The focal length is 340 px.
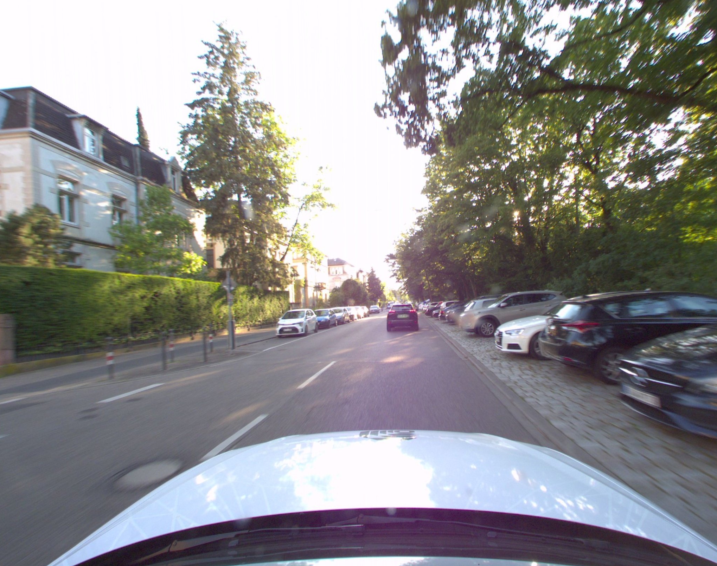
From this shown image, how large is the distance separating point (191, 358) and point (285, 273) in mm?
15834

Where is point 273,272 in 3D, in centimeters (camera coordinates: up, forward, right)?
(80, 2863, -683)

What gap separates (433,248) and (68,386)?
3259cm

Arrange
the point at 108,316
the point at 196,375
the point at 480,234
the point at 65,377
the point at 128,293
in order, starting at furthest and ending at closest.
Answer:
the point at 480,234 → the point at 128,293 → the point at 108,316 → the point at 65,377 → the point at 196,375

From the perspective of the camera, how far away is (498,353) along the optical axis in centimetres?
918

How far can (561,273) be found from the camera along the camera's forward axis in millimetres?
18904

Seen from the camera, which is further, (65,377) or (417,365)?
(65,377)

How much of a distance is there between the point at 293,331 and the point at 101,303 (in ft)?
26.6

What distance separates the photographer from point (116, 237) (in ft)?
65.7

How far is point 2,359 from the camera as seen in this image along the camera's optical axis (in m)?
10.4

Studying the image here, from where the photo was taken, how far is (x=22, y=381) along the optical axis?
9.93 meters

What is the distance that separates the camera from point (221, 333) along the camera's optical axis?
21.6 metres

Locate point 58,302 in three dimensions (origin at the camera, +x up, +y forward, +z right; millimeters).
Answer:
(-687, 12091, -9912)

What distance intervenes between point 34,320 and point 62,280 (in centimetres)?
159

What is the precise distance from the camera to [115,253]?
21926 mm

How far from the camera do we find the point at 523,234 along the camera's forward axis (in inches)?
791

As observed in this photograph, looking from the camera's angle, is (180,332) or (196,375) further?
(180,332)

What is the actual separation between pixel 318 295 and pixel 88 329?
53.0 m

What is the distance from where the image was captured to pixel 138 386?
7.88 metres

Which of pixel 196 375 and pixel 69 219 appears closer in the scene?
pixel 196 375

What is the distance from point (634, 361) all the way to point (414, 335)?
1240 cm

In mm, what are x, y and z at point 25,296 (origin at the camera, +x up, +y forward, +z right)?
(-439, 11198, -10119)

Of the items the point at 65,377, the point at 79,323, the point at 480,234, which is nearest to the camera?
the point at 65,377
